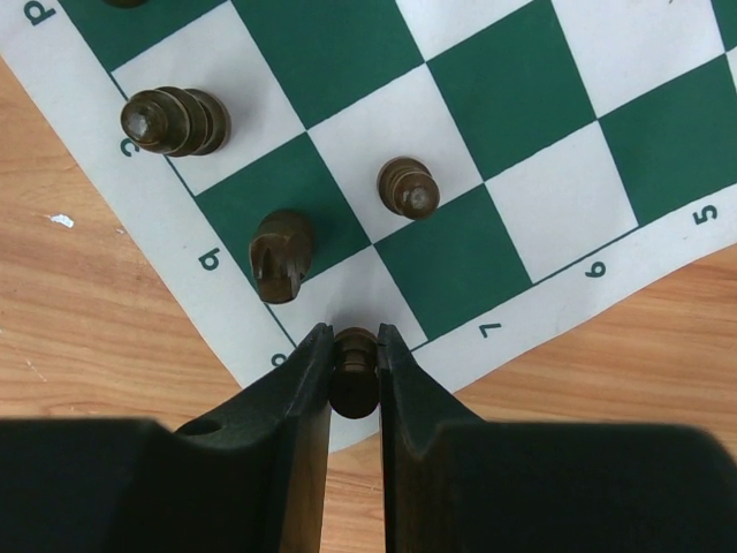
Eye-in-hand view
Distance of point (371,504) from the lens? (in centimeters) 18 centimeters.
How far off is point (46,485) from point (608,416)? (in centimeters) 18 centimeters.
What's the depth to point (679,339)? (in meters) 0.17 meters.
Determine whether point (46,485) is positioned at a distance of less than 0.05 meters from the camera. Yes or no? Yes.
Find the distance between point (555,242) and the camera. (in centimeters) 15 centimeters.
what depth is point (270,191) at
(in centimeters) 14 centimeters.
